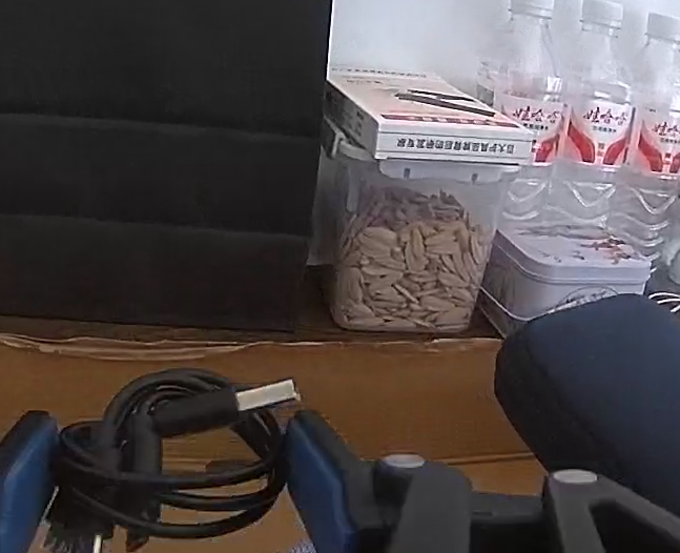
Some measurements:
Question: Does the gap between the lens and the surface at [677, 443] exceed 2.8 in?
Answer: yes

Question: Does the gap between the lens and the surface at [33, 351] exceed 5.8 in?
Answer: yes

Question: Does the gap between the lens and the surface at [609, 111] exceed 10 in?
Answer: yes

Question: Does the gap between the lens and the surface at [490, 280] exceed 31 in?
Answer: no

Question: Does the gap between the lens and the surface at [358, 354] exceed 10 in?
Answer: yes

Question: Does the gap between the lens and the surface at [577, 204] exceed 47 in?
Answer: no

